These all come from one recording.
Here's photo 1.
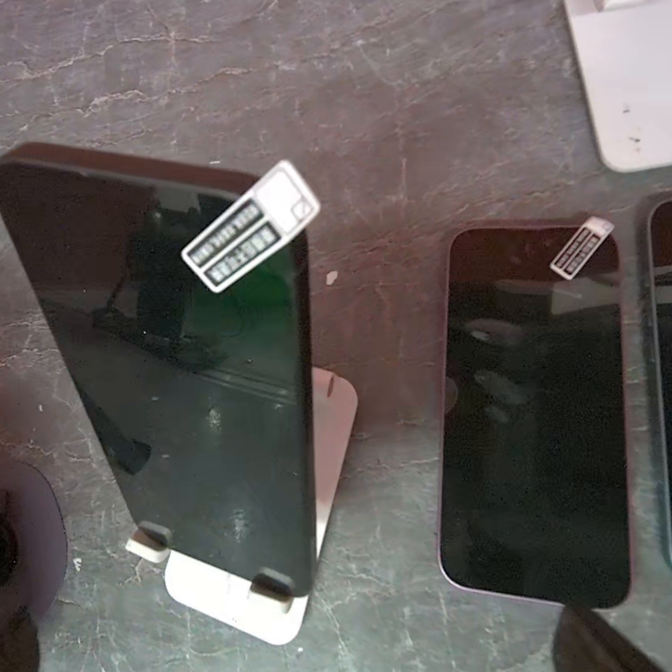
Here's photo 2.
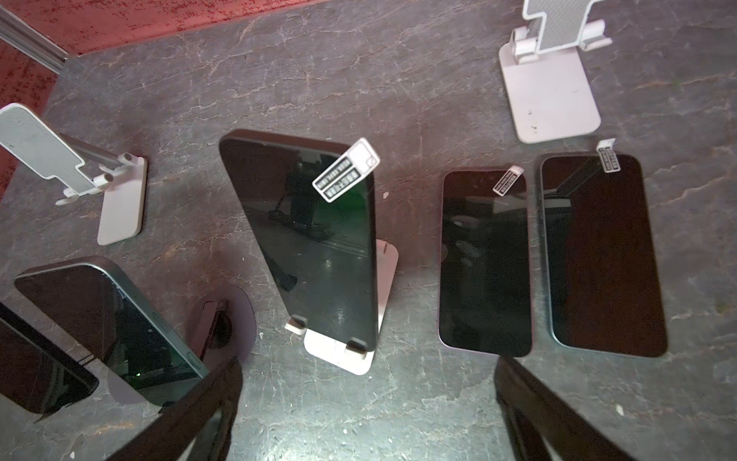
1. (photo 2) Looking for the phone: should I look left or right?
Right
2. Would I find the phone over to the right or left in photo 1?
Right
